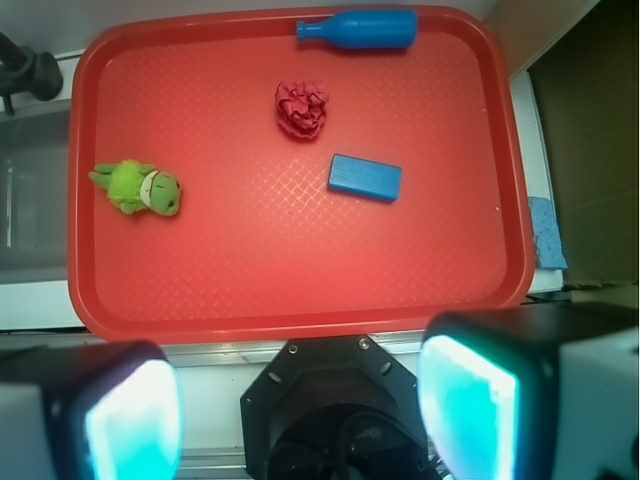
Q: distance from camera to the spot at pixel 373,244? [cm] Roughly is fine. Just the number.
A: 29
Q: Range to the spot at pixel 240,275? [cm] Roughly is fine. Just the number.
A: 29
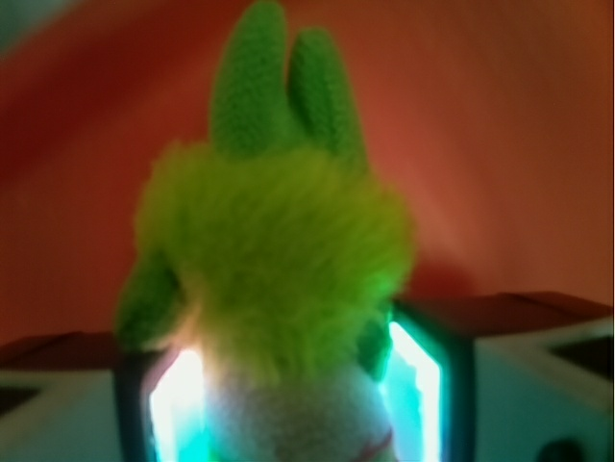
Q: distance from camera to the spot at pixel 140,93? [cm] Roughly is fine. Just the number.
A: 8
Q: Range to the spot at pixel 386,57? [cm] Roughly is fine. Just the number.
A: 8
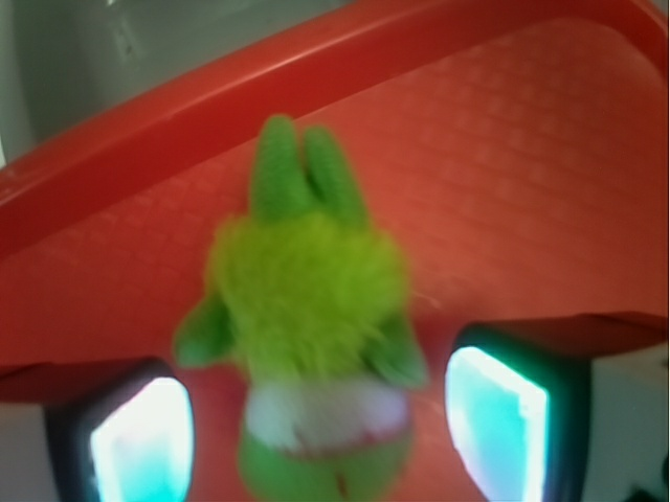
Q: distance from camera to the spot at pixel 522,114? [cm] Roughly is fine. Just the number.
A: 10
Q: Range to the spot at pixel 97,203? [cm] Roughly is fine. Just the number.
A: 9
